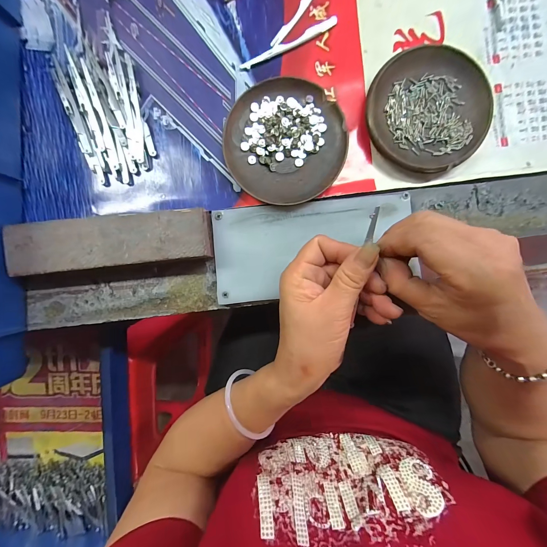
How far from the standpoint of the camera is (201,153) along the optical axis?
0.254 meters

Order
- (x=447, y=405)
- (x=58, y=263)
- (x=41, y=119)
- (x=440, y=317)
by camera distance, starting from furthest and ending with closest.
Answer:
(x=447, y=405), (x=41, y=119), (x=58, y=263), (x=440, y=317)

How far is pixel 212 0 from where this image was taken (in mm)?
249

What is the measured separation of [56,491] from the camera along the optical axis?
0.403m

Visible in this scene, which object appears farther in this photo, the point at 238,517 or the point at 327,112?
the point at 327,112

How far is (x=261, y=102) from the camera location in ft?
0.795

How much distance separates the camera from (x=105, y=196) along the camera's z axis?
258 mm

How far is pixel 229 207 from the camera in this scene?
25.3 centimetres

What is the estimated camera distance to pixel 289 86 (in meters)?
0.241

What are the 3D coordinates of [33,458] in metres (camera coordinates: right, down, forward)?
(-0.425, 0.329, 0.447)

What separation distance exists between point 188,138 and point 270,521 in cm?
33.5

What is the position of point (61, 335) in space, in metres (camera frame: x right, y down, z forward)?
(-0.362, 0.106, 0.432)

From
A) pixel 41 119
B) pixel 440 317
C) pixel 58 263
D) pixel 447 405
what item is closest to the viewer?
pixel 440 317

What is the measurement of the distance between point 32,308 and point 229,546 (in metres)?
0.282

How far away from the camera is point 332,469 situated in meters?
0.237

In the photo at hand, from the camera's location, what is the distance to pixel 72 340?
0.432 m

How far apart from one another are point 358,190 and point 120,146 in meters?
0.241

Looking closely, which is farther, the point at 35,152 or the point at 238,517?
the point at 35,152

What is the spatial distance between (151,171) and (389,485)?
36.2 cm

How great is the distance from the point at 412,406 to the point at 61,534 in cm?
60.5

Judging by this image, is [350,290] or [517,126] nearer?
[350,290]

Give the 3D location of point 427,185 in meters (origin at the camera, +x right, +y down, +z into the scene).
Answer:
(0.152, -0.087, 0.249)

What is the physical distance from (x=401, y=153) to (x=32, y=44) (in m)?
0.383
